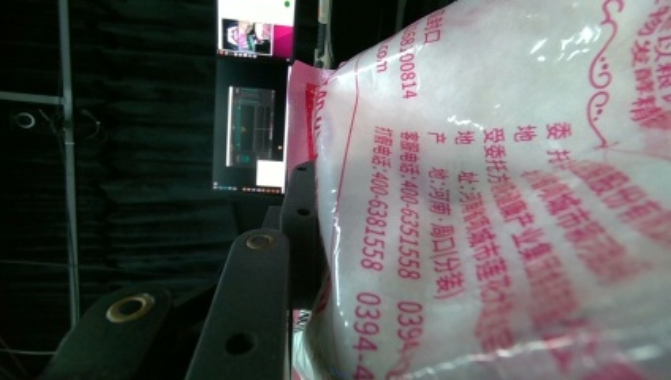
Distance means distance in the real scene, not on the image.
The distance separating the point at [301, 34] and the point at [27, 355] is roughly 274 centimetres.
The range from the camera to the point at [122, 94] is 200 centimetres.
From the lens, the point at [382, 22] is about 123 centimetres away.
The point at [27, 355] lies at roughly 230 centimetres from the camera.
